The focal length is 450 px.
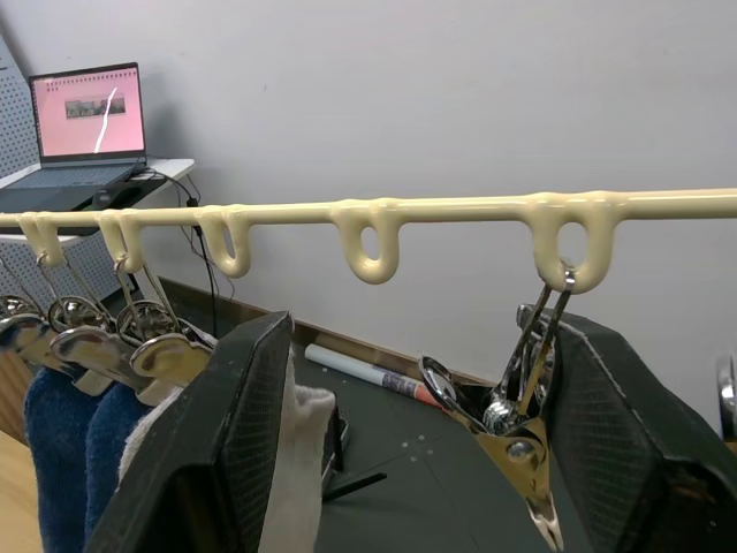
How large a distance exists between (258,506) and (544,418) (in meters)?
0.06

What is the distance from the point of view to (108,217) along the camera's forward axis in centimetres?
12.2

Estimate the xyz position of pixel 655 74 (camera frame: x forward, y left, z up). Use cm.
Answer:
(58.9, -38.0, 26.4)

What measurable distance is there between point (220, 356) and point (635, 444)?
0.07m

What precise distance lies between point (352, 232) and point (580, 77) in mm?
672

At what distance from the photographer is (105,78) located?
39.38 inches

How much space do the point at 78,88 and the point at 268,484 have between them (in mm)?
1238

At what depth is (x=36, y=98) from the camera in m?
1.07

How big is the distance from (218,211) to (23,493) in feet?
1.10

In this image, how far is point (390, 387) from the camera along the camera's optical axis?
3.720ft

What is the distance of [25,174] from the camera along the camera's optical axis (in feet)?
3.54

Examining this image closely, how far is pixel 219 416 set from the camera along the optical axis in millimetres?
64

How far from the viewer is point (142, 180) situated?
0.93 meters

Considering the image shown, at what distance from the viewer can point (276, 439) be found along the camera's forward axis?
0.09 meters

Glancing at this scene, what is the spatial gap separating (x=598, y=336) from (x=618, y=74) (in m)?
0.67

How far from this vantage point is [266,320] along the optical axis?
9.6 cm

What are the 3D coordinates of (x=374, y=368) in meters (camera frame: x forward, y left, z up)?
(1.164, -0.016, -0.241)

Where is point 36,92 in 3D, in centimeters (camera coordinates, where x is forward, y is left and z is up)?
(106.8, 79.5, 43.5)
